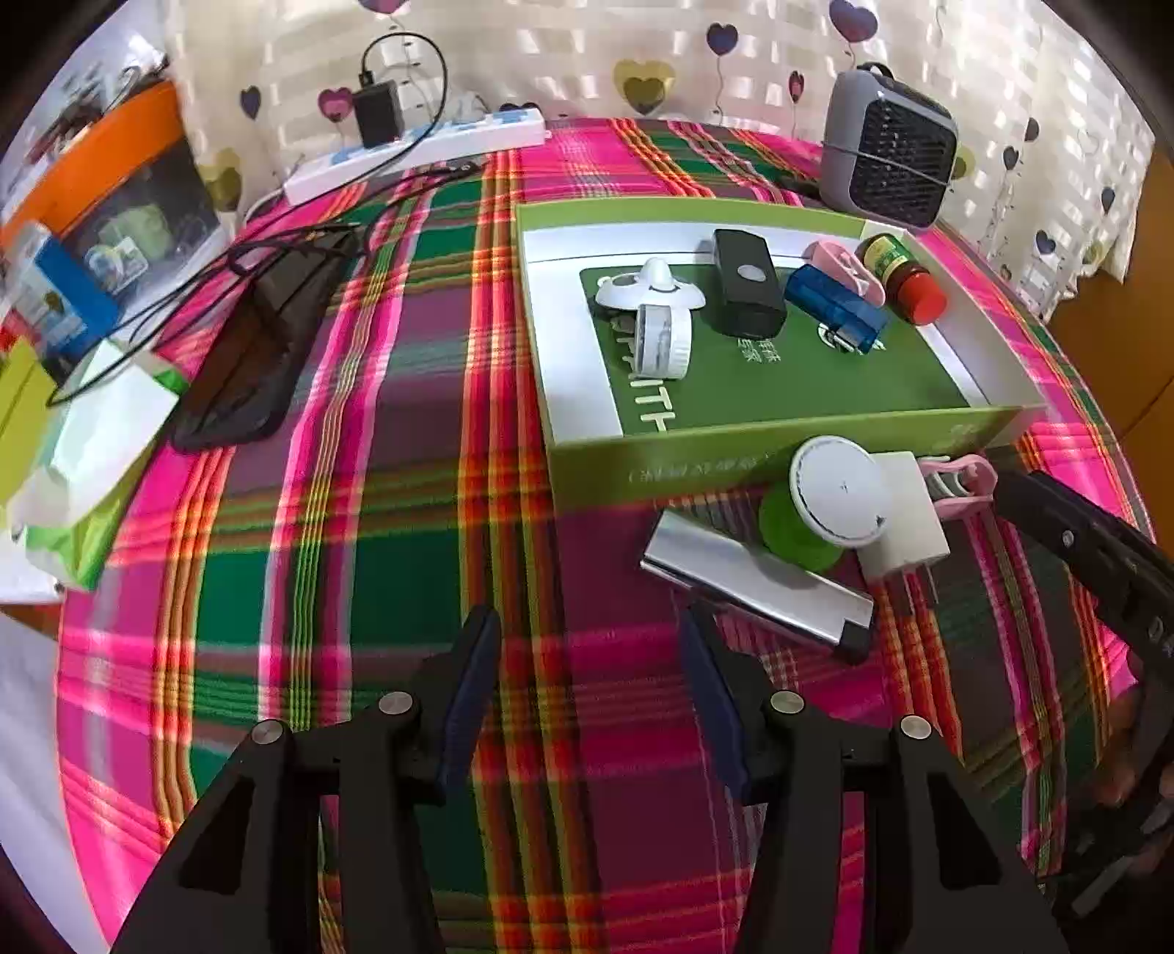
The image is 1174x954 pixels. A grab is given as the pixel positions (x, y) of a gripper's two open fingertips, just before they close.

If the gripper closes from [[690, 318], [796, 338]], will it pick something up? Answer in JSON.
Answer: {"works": true}

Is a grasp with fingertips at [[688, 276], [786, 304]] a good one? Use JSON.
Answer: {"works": true}

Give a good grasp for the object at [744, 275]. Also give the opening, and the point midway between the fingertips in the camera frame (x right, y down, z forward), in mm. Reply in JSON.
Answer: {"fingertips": [[686, 284], [787, 302]], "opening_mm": 50, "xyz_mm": [72, -97, 188]}

